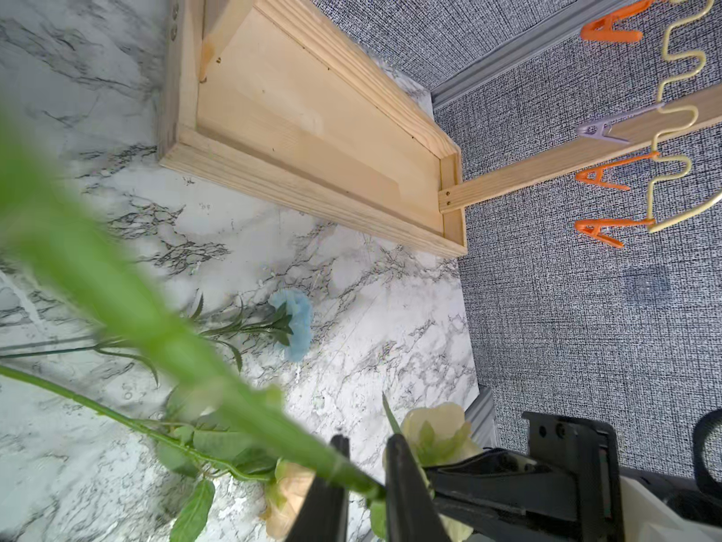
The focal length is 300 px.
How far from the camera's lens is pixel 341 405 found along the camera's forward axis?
0.40 meters

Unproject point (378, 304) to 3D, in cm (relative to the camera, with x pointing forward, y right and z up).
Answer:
(48.6, 3.0, -5.2)

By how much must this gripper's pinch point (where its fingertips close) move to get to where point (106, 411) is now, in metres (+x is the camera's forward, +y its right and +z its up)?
(0.126, -0.187, -0.044)

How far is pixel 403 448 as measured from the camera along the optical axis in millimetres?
84

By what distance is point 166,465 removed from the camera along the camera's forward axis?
0.25 meters

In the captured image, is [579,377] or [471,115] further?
[471,115]

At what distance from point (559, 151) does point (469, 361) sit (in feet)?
1.43

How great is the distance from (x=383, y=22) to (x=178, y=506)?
0.68 m

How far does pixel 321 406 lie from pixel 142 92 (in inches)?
14.08

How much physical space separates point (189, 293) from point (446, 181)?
570mm

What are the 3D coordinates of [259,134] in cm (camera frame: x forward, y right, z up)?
(35.1, -11.7, 14.7)

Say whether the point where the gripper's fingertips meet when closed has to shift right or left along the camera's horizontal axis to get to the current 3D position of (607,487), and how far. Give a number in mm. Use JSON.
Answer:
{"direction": "right", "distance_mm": 119}

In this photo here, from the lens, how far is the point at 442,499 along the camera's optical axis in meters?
0.15

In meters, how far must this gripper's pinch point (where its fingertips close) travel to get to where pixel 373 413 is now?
0.38

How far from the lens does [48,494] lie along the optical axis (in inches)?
7.98

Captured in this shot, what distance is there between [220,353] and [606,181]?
0.72 m

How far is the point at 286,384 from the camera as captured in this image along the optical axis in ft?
1.14

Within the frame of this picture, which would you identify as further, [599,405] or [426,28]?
[599,405]

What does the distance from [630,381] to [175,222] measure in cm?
81.1

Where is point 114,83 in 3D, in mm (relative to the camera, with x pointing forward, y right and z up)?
(257, -207, 147)

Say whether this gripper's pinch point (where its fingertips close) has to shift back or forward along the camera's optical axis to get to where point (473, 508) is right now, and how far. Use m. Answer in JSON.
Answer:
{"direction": "forward", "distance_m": 0.053}

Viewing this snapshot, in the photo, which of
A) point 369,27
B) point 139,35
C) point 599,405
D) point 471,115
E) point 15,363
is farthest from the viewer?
point 471,115

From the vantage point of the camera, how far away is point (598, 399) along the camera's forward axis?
2.063 feet

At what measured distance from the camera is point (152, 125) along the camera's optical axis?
0.27 m

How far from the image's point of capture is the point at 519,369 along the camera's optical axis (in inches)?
28.38

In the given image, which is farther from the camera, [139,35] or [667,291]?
[667,291]

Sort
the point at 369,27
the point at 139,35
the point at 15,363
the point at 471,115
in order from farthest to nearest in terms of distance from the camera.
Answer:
the point at 471,115 > the point at 369,27 > the point at 139,35 > the point at 15,363
